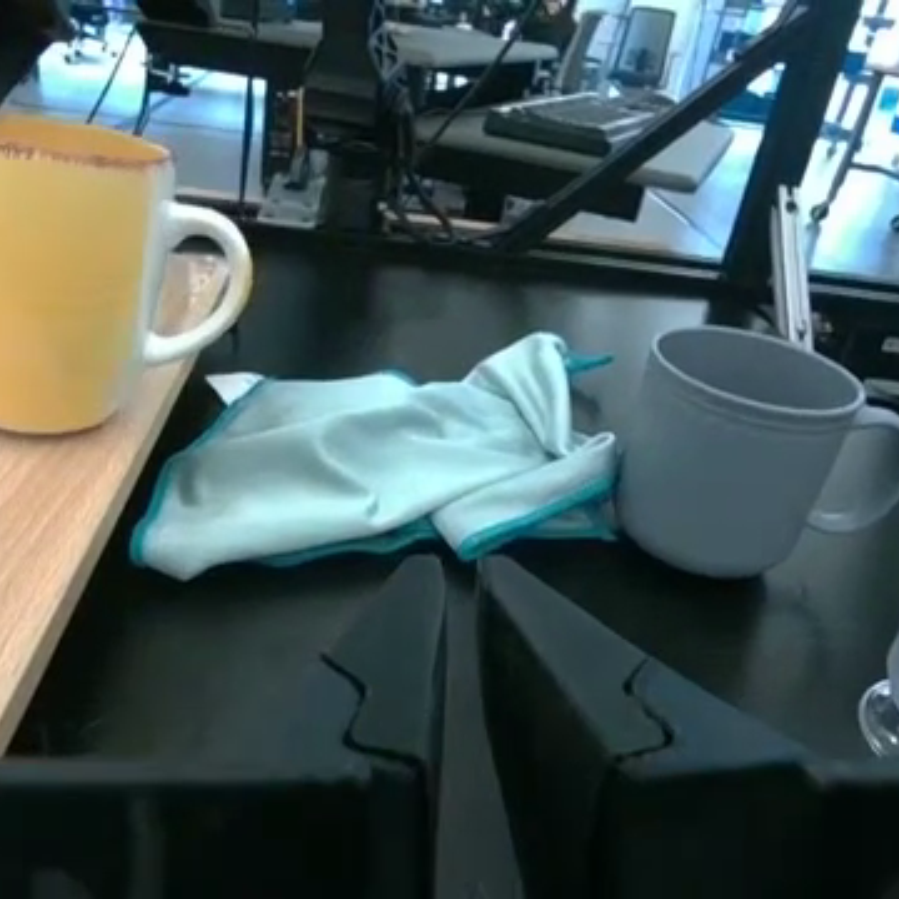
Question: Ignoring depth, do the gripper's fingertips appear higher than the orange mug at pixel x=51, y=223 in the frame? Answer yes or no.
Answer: no

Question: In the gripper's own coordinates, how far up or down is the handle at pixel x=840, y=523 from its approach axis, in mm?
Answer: 98 millimeters down

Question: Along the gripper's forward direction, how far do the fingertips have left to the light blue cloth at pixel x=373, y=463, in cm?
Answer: roughly 24.7 centimeters

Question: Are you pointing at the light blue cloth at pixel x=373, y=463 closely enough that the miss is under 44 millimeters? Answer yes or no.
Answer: no

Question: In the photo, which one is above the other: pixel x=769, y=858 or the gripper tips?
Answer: the gripper tips

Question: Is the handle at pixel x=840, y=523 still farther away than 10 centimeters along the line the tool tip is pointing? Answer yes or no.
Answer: yes

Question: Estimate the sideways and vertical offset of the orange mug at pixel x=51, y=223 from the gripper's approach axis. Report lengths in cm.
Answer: 11.5 centimeters to the left, then 3.9 centimeters up

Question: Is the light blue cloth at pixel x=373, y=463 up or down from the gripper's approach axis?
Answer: down

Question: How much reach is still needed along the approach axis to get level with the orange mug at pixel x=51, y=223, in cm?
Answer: roughly 16.3 centimeters

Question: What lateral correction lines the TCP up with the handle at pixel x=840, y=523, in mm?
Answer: 196 millimeters to the right

